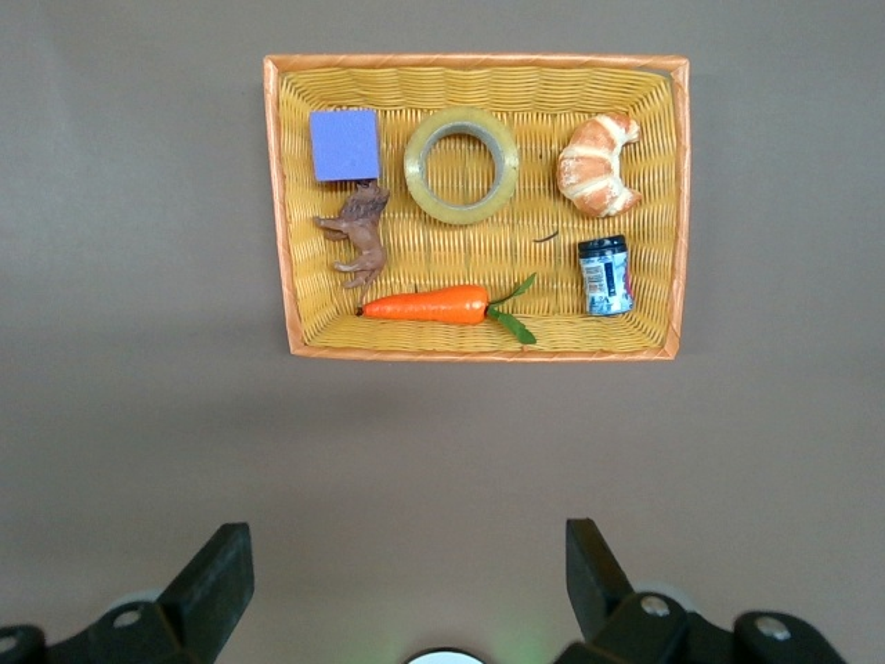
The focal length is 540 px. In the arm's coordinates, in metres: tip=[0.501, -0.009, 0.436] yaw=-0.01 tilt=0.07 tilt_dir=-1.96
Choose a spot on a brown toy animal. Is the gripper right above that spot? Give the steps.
Brown toy animal: pixel (360, 231)
Where the gripper would land: (442, 320)
Offset right in the picture ~ -0.082 m
Offset up in the picture ~ 0.091 m
Picture right, in the arm's axes = (cos(yaw), sin(yaw)) = (cos(-0.01), sin(-0.01)) = (1.000, -0.010)
Picture up, in the arm's axes = (-sin(yaw), cos(yaw)) = (0.010, 1.000)
Move = offset right * picture right + offset up * picture up = -0.082 * (1.000, -0.010) + 0.091 * (0.010, 1.000) = (-0.081, 0.092) m
Goal = tip + move = (0.501, -0.009) + (-0.081, 0.092) = (0.420, 0.083) m
Length of the move = sqrt((-0.081)**2 + 0.092**2) = 0.123 m
Lined up (within 0.02 m)? 0.123 >= 0.02, so no
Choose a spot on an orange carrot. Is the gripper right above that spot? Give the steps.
Orange carrot: pixel (429, 305)
Where the gripper would land: (442, 320)
Offset right in the picture ~ -0.013 m
Offset up in the picture ~ 0.016 m
Picture right, in the arm's axes = (cos(yaw), sin(yaw)) = (cos(-0.01), sin(-0.01)) = (1.000, -0.010)
Picture up, in the arm's axes = (-sin(yaw), cos(yaw)) = (0.010, 1.000)
Move = offset right * picture right + offset up * picture up = -0.013 * (1.000, -0.010) + 0.016 * (0.010, 1.000) = (-0.013, 0.016) m
Goal = tip + move = (0.501, -0.009) + (-0.013, 0.016) = (0.488, 0.007) m
Length of the move = sqrt((-0.013)**2 + 0.016**2) = 0.021 m
Lined up (within 0.02 m)? 0.021 >= 0.02, so no
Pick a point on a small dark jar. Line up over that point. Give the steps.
Small dark jar: pixel (604, 274)
Where the gripper would land: (442, 320)
Offset right in the picture ~ 0.163 m
Offset up in the picture ~ 0.048 m
Picture right, in the arm's axes = (cos(yaw), sin(yaw)) = (cos(-0.01), sin(-0.01)) = (1.000, -0.010)
Picture up, in the arm's axes = (-sin(yaw), cos(yaw)) = (0.010, 1.000)
Move = offset right * picture right + offset up * picture up = 0.163 * (1.000, -0.010) + 0.048 * (0.010, 1.000) = (0.163, 0.046) m
Goal = tip + move = (0.501, -0.009) + (0.163, 0.046) = (0.664, 0.037) m
Length of the move = sqrt(0.163**2 + 0.046**2) = 0.169 m
Lined up already (within 0.02 m)? 0.169 >= 0.02, so no
